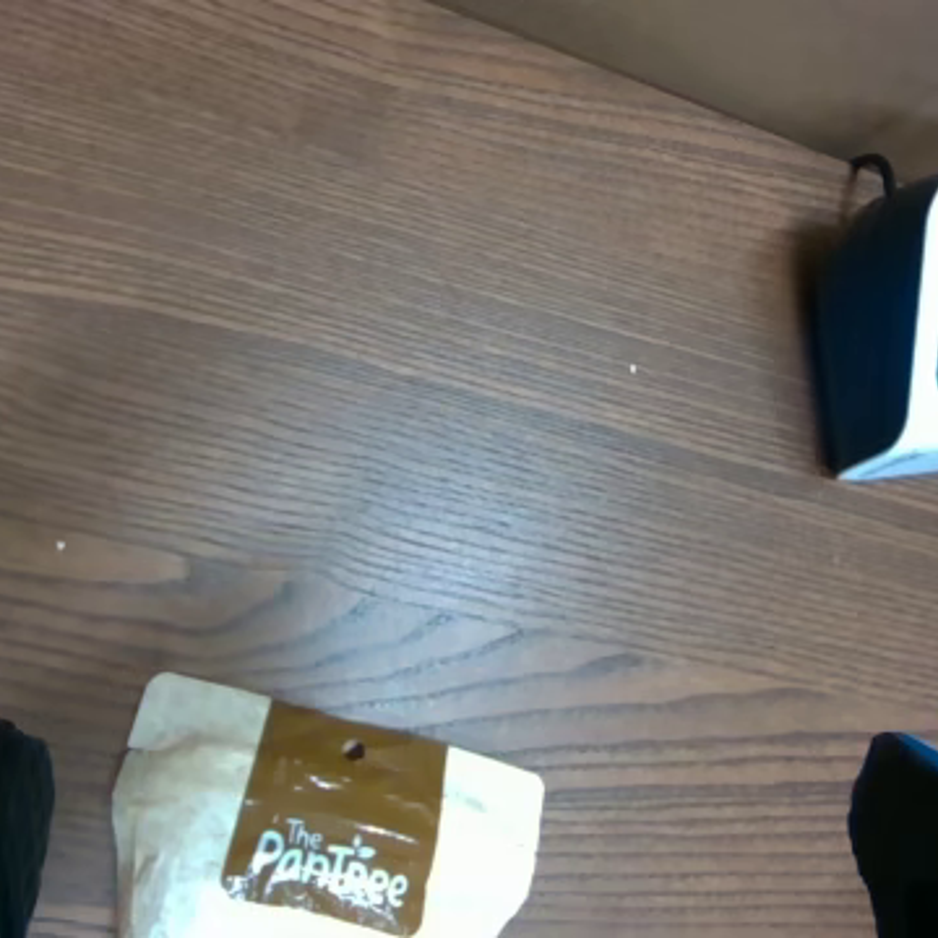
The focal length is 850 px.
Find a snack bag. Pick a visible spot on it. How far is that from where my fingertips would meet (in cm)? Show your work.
Where the fingertips would meet: at (435, 769), depth: about 9.5 cm
Snack bag: at (316, 824), depth: about 28.6 cm
Forward = object depth - fingertip depth = 28.6 - 9.5 = 19.1 cm
Right of the fingertips: about -4.2 cm
Down from the fingertips: about 8.6 cm
Total distance = sqrt(forward^2 + right^2 + down^2) = sqrt(19.1^2 + (-4.2)^2 + 8.6^2) = 21.4 cm
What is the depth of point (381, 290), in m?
0.343
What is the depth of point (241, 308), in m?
0.327
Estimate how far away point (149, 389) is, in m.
0.314
